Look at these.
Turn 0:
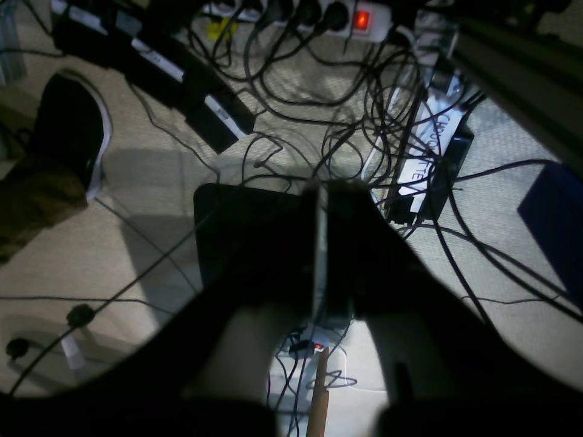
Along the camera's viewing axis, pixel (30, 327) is 117.7 centimetres out.
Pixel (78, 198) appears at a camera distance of 71.2 centimetres.
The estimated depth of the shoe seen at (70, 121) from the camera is 69.2 centimetres.
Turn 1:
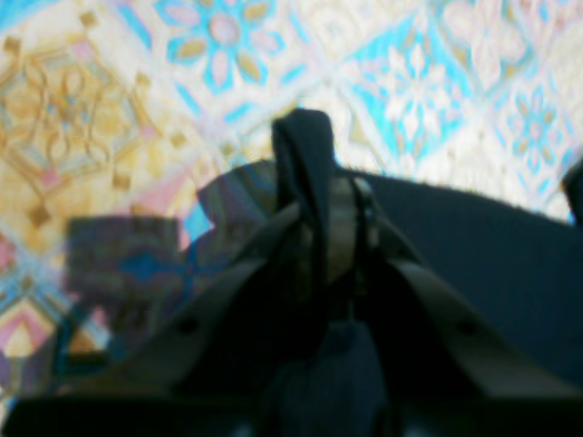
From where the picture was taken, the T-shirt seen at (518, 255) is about 21.2 centimetres away.
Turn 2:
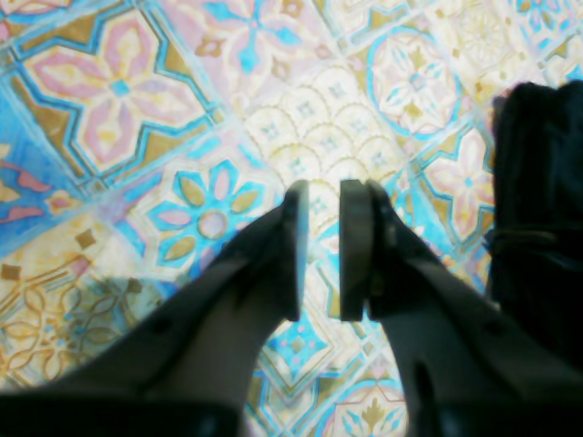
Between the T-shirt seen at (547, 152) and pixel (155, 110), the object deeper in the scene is the T-shirt seen at (547, 152).
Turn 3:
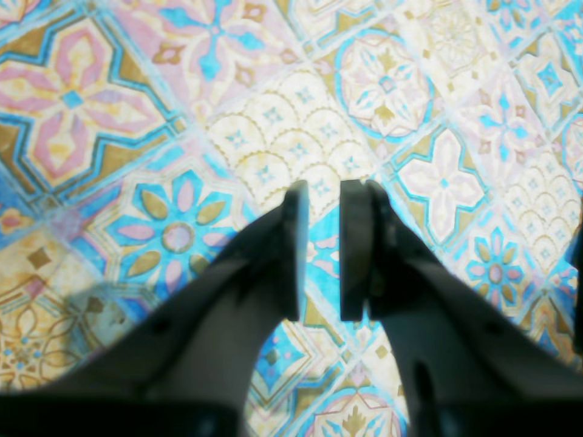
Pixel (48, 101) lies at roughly 18.7 centimetres from the camera.
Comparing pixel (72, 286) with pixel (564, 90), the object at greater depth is pixel (564, 90).
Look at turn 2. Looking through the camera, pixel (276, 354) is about 20.4 centimetres away.
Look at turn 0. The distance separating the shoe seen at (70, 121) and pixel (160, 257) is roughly 35.5 centimetres.
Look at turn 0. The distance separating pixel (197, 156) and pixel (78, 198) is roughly 24.6 centimetres.
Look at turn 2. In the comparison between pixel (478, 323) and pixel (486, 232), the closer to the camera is pixel (478, 323).
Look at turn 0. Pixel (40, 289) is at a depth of 108.8 centimetres.
